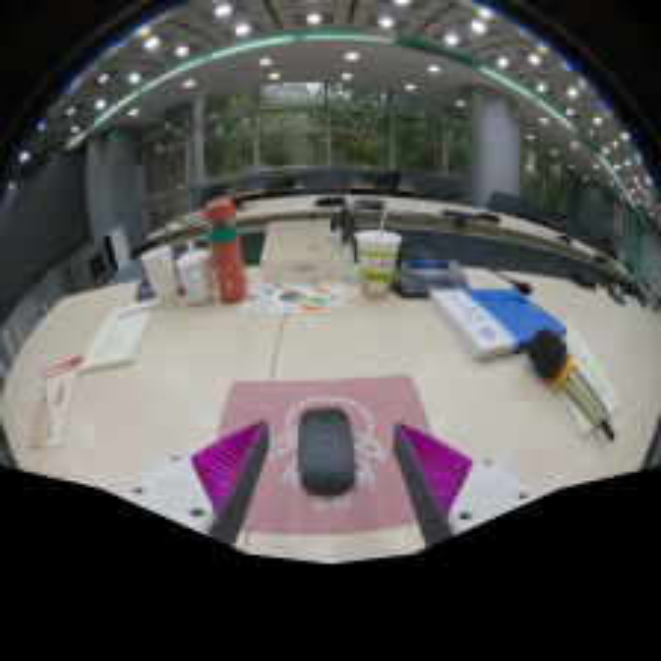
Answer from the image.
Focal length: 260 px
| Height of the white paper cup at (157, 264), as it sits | 14.0 centimeters |
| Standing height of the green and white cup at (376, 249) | 13.5 centimeters |
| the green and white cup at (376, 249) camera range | 46.2 centimeters |
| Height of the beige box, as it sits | 11.2 centimeters |
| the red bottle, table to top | 21.0 centimeters |
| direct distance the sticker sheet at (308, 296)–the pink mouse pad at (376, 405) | 31.3 centimeters |
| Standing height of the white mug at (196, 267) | 11.7 centimeters |
